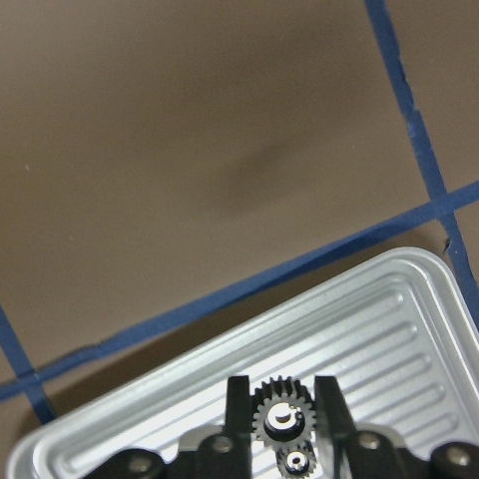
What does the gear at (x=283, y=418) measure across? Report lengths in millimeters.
18 mm.
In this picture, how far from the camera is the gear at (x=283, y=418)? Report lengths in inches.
5.6 in.
